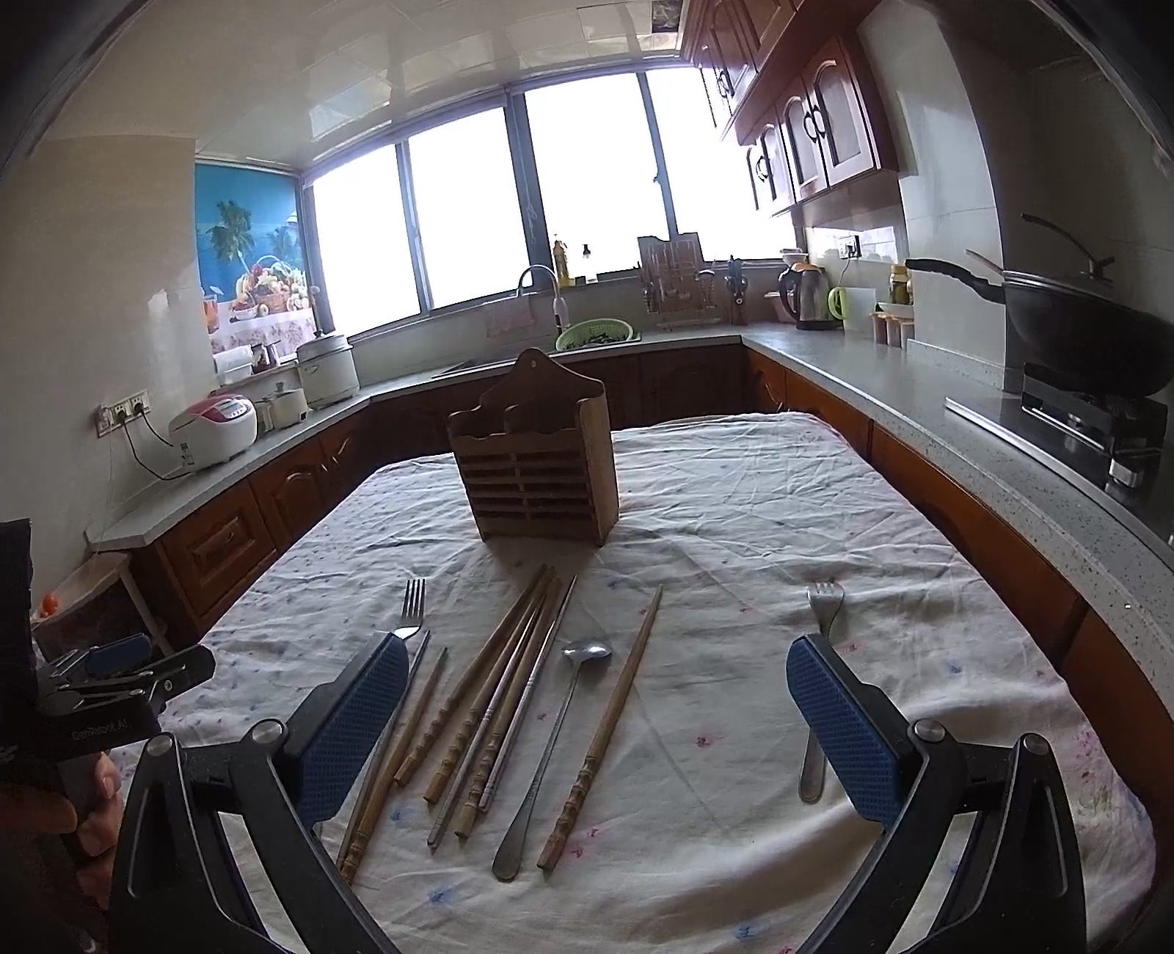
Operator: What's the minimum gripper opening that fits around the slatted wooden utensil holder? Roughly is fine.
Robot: ~16 cm
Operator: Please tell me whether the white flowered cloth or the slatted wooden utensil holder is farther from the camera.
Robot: the slatted wooden utensil holder
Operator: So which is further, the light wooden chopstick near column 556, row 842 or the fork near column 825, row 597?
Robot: the fork
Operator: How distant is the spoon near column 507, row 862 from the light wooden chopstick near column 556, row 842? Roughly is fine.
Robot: ~3 cm
